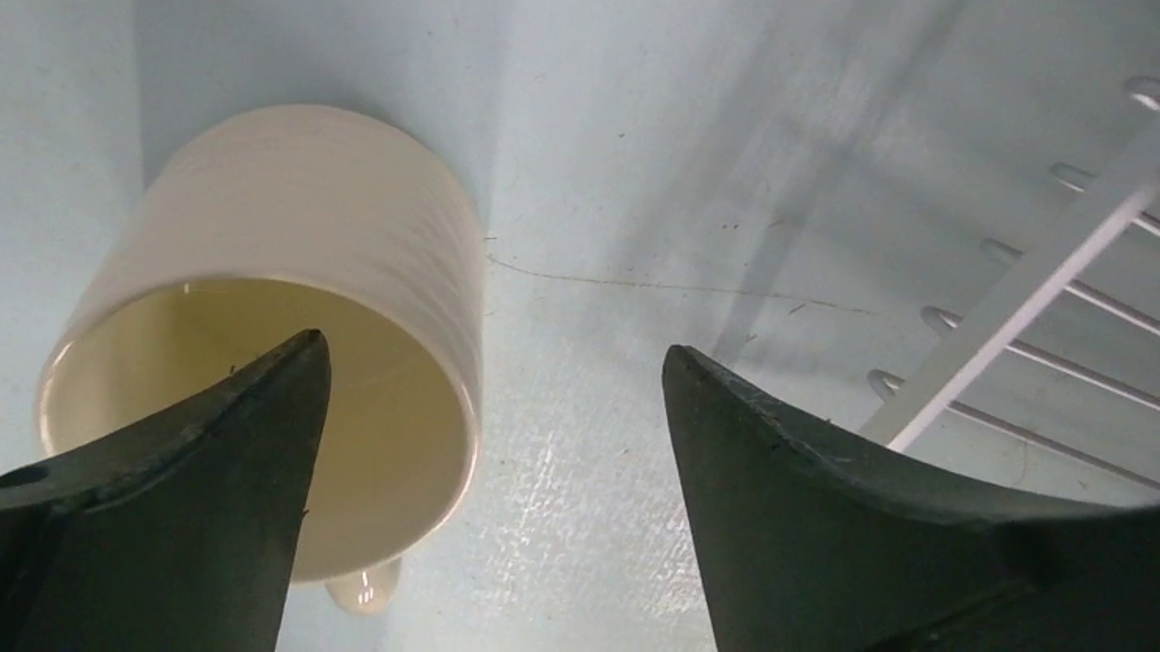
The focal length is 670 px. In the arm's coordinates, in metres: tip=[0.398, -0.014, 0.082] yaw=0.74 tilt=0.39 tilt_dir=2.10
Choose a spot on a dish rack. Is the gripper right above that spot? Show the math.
Dish rack: at (1107, 210)
Going straight down, the gripper lands at: (490, 332)
Offset right in the image ≈ 0.140 m
Offset up in the image ≈ 0.028 m
Image right, in the arm's axes = (cos(yaw), sin(yaw)) = (cos(0.74), sin(0.74)) = (0.738, 0.674)
Image up, in the arm's axes = (-sin(yaw), cos(yaw)) = (-0.674, 0.738)
Move = offset right * image right + offset up * image up = 0.140 * (0.738, 0.674) + 0.028 * (-0.674, 0.738) = (0.084, 0.115) m
Target = tip + move = (0.398, -0.014) + (0.084, 0.115) = (0.482, 0.101) m
Distance to move = sqrt(0.084^2 + 0.115^2) = 0.142 m
Lined up (within 0.02 m)? 0.142 >= 0.02, so no
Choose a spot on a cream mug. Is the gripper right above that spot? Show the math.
Cream mug: at (300, 229)
Going straight down, the gripper lands at: (490, 332)
Offset right in the image ≈ -0.038 m
Offset up in the image ≈ 0.033 m
Image right, in the arm's axes = (cos(yaw), sin(yaw)) = (cos(0.74), sin(0.74)) = (0.738, 0.674)
Image up, in the arm's axes = (-sin(yaw), cos(yaw)) = (-0.674, 0.738)
Move = offset right * image right + offset up * image up = -0.038 * (0.738, 0.674) + 0.033 * (-0.674, 0.738) = (-0.050, -0.001) m
Target = tip + move = (0.398, -0.014) + (-0.050, -0.001) = (0.348, -0.015) m
Distance to move = sqrt((-0.050)^2 + (-0.001)^2) = 0.050 m
Lined up (within 0.02 m)? 0.050 >= 0.02, so no
